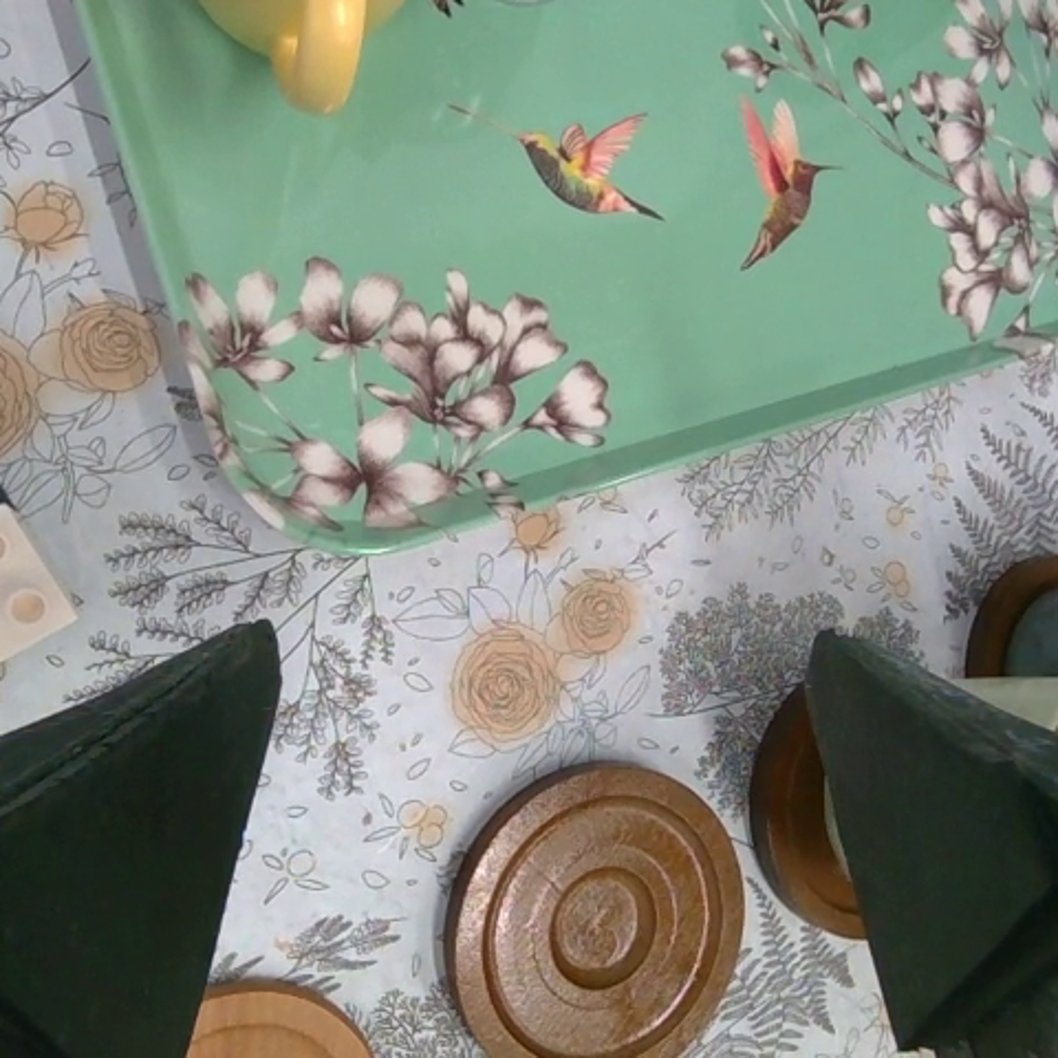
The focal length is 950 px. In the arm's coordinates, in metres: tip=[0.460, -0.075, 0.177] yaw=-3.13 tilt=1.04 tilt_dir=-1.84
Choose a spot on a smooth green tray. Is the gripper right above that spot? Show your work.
Smooth green tray: at (719, 351)
Where the gripper would land: (328, 645)
Error right in the picture ~ 0.141 m
Error up in the picture ~ 0.110 m
Picture right, in the arm's axes = (cos(yaw), sin(yaw)) = (cos(-3.13), sin(-3.13)) = (-1.000, -0.012)
Picture up, in the arm's axes = (-sin(yaw), cos(yaw)) = (0.012, -1.000)
Move = error right * picture right + error up * picture up = 0.141 * (-1.000, -0.012) + 0.110 * (0.012, -1.000) = (-0.140, -0.112) m
New position = tip + move = (0.460, -0.075) + (-0.140, -0.112) = (0.320, -0.187) m
Distance to move = sqrt((-0.140)**2 + (-0.112)**2) = 0.179 m
Lined up (within 0.02 m)? 0.179 >= 0.02, so no
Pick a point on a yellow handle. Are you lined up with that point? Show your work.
Yellow handle: at (316, 56)
Where the gripper would land: (328, 645)
Error right in the picture ~ -0.026 m
Error up in the picture ~ 0.132 m
Picture right, in the arm's axes = (cos(yaw), sin(yaw)) = (cos(-3.13), sin(-3.13)) = (-1.000, -0.012)
Picture up, in the arm's axes = (-sin(yaw), cos(yaw)) = (0.012, -1.000)
Move = error right * picture right + error up * picture up = -0.026 * (-1.000, -0.012) + 0.132 * (0.012, -1.000) = (0.028, -0.132) m
New position = tip + move = (0.460, -0.075) + (0.028, -0.132) = (0.488, -0.207) m
Distance to move = sqrt(0.028**2 + (-0.132)**2) = 0.135 m
Lined up (within 0.02 m)? 0.135 >= 0.02, so no
